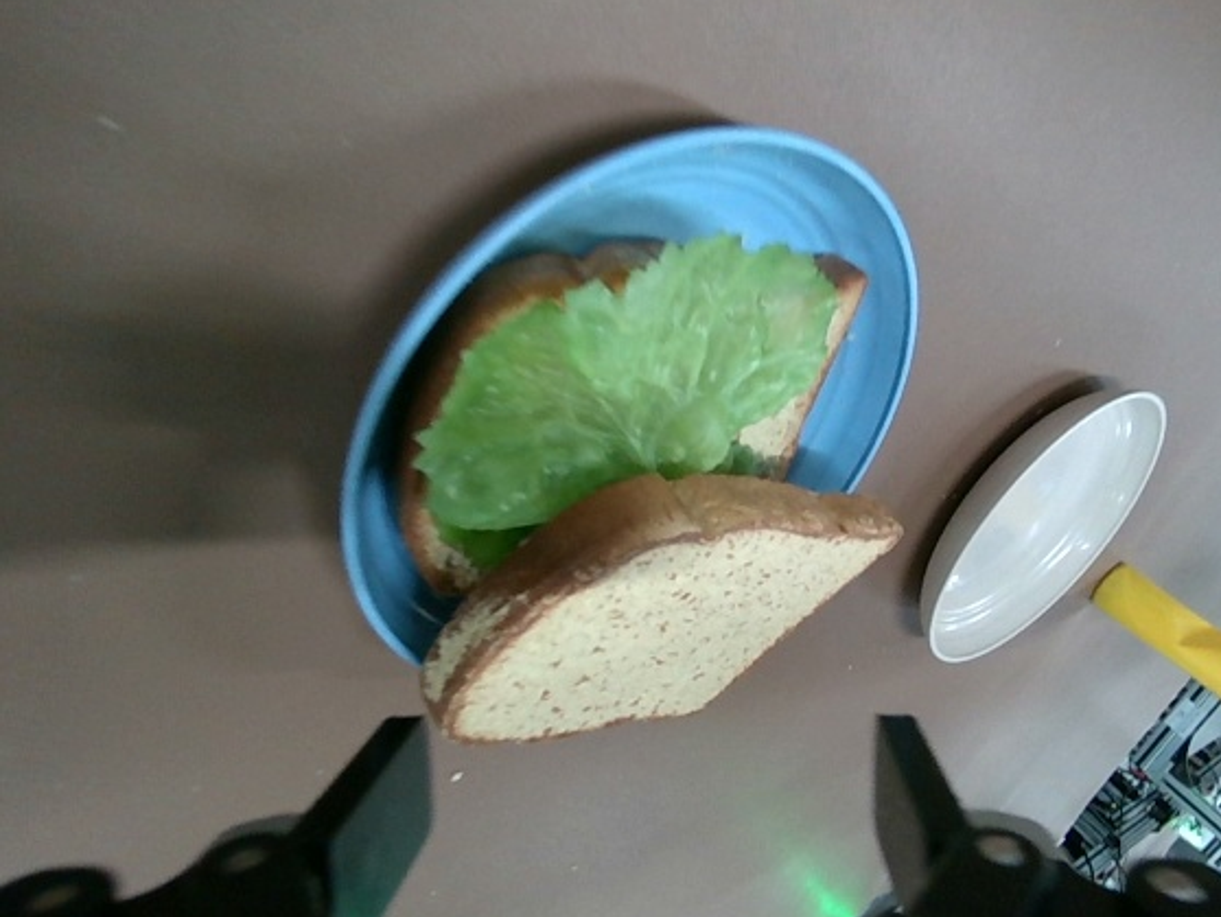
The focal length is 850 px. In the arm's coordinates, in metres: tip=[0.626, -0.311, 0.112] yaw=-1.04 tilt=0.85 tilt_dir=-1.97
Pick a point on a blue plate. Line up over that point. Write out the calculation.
Blue plate: pixel (775, 187)
Spot straight below the gripper: (504, 524)
Gap right in the image ≈ 0.111 m
Gap up in the image ≈ 0.041 m
Image right, in the arm's axes = (cos(yaw), sin(yaw)) = (cos(-1.04), sin(-1.04)) = (0.506, -0.862)
Image up, in the arm's axes = (-sin(yaw), cos(yaw)) = (0.862, 0.506)
Move = gap right × image right + gap up × image up = 0.111 × (0.506, -0.862) + 0.041 × (0.862, 0.506) = (0.092, -0.075) m
Goal = tip + move = (0.626, -0.311) + (0.092, -0.075) = (0.718, -0.386) m
Length of the move = √(0.092² + (-0.075)²) = 0.119 m
Lined up before the move (within 0.02 m)? 0.119 ≥ 0.02, so no
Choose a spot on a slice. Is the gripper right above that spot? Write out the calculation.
Slice: pixel (648, 596)
Spot straight below the gripper: (504, 524)
Gap right in the image ≈ 0.026 m
Gap up in the image ≈ -0.028 m
Image right, in the arm's axes = (cos(yaw), sin(yaw)) = (cos(-1.04), sin(-1.04)) = (0.506, -0.862)
Image up, in the arm's axes = (-sin(yaw), cos(yaw)) = (0.862, 0.506)
Move = gap right × image right + gap up × image up = 0.026 × (0.506, -0.862) + (-0.028) × (0.862, 0.506) = (-0.011, -0.037) m
Goal = tip + move = (0.626, -0.311) + (-0.011, -0.037) = (0.615, -0.348) m
Length of the move = √((-0.011)² + (-0.037)²) = 0.039 m
Lined up (within 0.02 m)? 0.039 ≥ 0.02, so no
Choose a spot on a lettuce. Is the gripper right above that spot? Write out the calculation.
Lettuce: pixel (600, 388)
Spot straight below the gripper: (504, 524)
Gap right in the image ≈ 0.031 m
Gap up in the image ≈ 0.026 m
Image right, in the arm's axes = (cos(yaw), sin(yaw)) = (cos(-1.04), sin(-1.04)) = (0.506, -0.862)
Image up, in the arm's axes = (-sin(yaw), cos(yaw)) = (0.862, 0.506)
Move = gap right × image right + gap up × image up = 0.031 × (0.506, -0.862) + 0.026 × (0.862, 0.506) = (0.038, -0.014) m
Goal = tip + move = (0.626, -0.311) + (0.038, -0.014) = (0.664, -0.325) m
Length of the move = √(0.038² + (-0.014)²) = 0.040 m
Lined up (within 0.02 m)? 0.040 ≥ 0.02, so no
